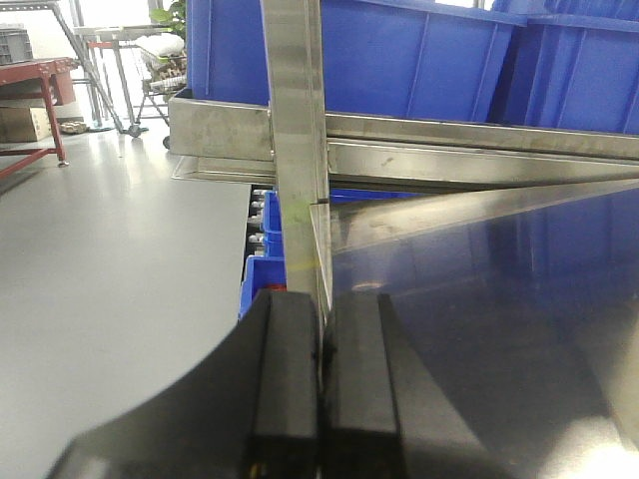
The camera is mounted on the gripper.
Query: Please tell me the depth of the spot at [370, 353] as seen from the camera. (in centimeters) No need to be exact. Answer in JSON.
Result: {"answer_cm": 9}
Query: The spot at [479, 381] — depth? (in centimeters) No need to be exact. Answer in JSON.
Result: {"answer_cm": 28}
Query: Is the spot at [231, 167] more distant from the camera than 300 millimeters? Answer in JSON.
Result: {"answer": true}
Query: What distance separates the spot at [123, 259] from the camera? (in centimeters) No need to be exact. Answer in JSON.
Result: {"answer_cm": 210}
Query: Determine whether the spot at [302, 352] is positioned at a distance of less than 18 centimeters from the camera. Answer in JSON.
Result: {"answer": true}
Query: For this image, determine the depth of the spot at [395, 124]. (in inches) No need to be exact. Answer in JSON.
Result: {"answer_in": 24}
